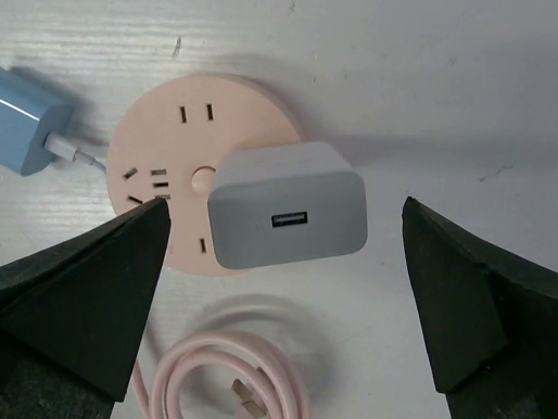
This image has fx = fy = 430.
Query: If the light-blue plug at [8, 121] slid straight away from the gripper, which way would it move across this image, right or left?
Result: Left.
Query: Exchanging the grey-white adapter block at [288, 205] with the round pink socket at [176, 131], does the grey-white adapter block at [288, 205] travel toward the image's right or left side?
Result: Left.
Query: Hand placement for shoving the round pink socket at [176, 131] away from the gripper: right or left side of it, from the camera's view?
Result: Right.
Query: Nudging the light-blue plug at [8, 121] sideways with fingers on its right side in the camera's view: away from the gripper or toward the gripper?
Result: Away from the gripper.
